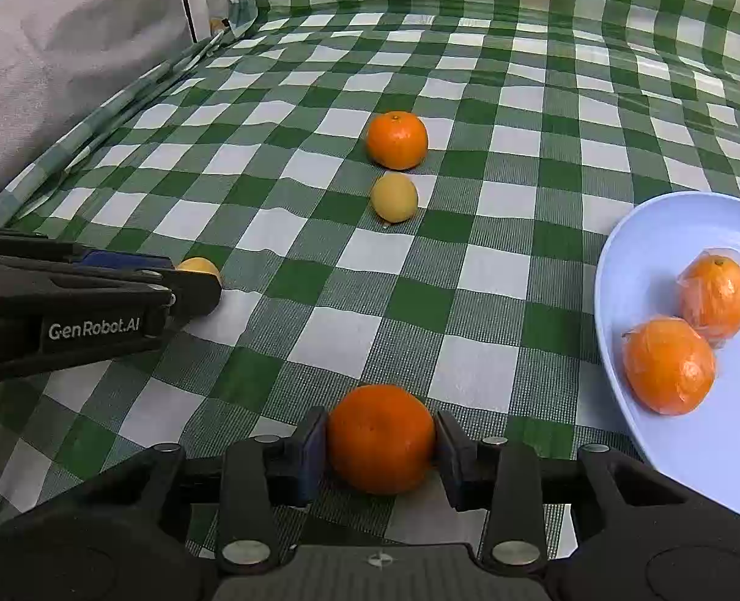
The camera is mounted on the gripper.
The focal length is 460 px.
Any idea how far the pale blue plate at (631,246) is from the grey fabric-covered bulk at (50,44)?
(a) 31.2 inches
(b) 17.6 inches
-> b
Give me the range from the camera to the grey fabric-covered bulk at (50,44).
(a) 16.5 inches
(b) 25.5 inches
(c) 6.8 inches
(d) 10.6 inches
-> d
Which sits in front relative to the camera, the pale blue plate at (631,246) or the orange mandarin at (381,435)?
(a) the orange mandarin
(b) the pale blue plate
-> a
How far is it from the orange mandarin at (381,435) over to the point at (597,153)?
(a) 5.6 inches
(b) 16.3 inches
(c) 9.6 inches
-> c
